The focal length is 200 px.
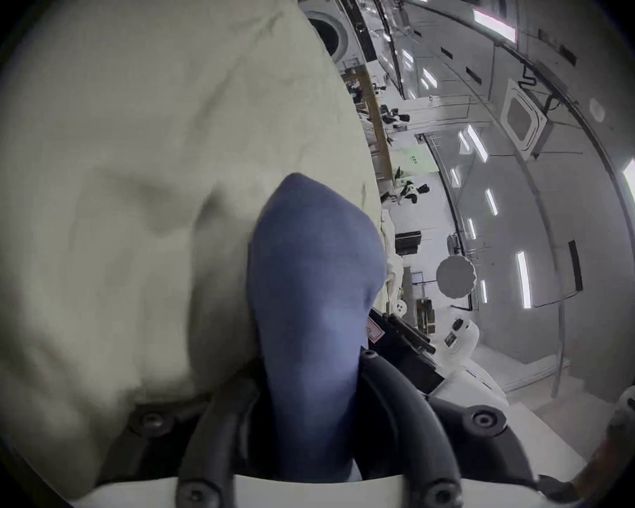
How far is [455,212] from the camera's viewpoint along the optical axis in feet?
25.549

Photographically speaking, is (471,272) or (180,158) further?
(471,272)

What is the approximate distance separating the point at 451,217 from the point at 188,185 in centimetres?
994.6

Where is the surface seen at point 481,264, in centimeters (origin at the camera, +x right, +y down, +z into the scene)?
(696.7, 42.9, 666.7)

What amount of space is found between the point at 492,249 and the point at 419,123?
5.517 metres

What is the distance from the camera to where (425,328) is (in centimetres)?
798.2

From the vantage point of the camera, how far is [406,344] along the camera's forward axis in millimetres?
176

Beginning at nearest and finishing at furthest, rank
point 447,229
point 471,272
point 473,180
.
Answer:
point 471,272, point 473,180, point 447,229

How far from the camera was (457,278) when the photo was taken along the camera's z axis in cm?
319.0

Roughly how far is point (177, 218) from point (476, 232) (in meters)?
9.693

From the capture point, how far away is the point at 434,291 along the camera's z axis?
27.144 ft

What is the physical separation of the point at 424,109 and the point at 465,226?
5344mm

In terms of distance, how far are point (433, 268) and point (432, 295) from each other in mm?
1336

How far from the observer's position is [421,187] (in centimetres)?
375.4

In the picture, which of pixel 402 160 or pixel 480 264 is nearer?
pixel 402 160

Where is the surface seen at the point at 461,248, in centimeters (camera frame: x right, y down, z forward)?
(661.7, -24.5, 772.5)

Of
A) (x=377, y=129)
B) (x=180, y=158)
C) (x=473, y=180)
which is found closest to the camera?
(x=180, y=158)

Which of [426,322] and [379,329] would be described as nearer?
[379,329]

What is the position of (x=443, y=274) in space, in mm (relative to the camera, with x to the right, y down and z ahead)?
(2455, 390, 3418)

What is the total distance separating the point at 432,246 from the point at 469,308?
338.2 centimetres

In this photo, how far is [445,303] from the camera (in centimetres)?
794.0

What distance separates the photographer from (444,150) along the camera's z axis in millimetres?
7623

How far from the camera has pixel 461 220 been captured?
24.805 ft
